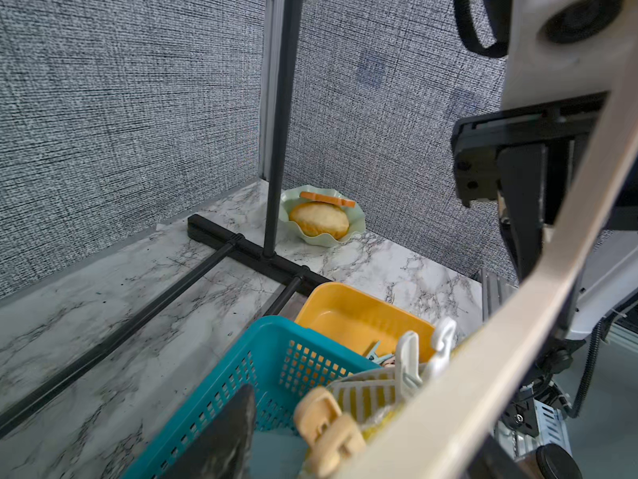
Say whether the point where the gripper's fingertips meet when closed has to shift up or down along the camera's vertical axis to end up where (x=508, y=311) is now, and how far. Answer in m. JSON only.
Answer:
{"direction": "up", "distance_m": 0.035}

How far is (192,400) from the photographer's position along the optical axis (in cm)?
26.2

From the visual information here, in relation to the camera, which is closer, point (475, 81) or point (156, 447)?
point (156, 447)

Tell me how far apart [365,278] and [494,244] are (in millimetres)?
376

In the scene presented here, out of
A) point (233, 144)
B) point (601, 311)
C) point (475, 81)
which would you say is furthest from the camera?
point (233, 144)

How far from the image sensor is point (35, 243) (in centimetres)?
44.1

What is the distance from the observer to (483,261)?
70.6 centimetres

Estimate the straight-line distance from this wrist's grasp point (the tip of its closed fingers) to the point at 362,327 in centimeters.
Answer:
40.9

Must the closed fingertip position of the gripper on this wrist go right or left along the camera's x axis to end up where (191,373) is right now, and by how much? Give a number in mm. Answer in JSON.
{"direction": "left", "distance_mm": 180}

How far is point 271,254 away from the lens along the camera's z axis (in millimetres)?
526

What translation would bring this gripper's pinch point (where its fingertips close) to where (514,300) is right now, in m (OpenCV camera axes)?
(0.043, -0.037, -0.029)

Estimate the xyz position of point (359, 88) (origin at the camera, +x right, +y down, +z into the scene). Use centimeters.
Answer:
(10.3, -35.0, 66.1)

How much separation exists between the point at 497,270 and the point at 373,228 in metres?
0.355

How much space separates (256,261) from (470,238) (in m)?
0.556

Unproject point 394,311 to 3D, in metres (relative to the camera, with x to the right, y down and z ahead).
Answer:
(0.134, 0.117, 0.455)

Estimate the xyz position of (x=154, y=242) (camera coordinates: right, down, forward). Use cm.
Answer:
(-31.6, 0.6, 54.5)

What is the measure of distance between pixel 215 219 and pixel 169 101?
23.1cm

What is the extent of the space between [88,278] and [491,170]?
0.569 meters

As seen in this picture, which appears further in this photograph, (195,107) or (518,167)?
(195,107)

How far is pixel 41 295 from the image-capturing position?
0.422 m

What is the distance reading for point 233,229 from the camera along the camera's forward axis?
623 millimetres

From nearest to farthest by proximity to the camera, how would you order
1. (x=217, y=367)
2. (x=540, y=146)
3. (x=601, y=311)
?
(x=540, y=146), (x=217, y=367), (x=601, y=311)

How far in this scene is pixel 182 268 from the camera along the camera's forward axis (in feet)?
1.678

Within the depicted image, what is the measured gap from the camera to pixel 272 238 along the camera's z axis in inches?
19.89

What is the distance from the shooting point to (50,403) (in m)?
0.326

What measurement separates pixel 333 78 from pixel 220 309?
572 millimetres

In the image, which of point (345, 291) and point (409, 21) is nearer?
point (345, 291)
